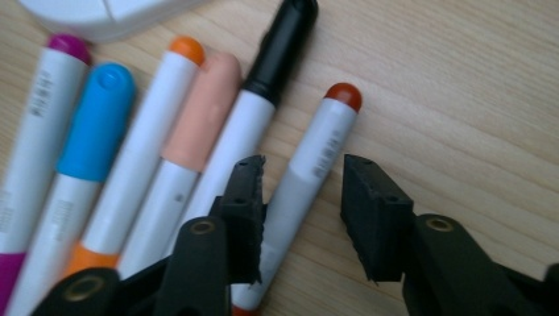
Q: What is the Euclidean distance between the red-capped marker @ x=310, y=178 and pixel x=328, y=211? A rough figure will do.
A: It's about 0.02 metres.
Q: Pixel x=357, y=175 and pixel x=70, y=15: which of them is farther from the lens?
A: Pixel x=70, y=15 is deeper.
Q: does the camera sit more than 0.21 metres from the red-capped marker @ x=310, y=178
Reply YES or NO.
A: NO
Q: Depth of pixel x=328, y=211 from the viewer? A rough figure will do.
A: I'd say 0.12 metres.
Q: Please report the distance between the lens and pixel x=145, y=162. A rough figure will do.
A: Around 0.11 metres.
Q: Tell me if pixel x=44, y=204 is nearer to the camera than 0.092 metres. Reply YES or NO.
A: NO
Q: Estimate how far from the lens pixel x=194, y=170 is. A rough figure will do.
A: The depth is 0.11 metres.
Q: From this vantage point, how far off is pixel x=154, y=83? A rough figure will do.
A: 0.11 metres.
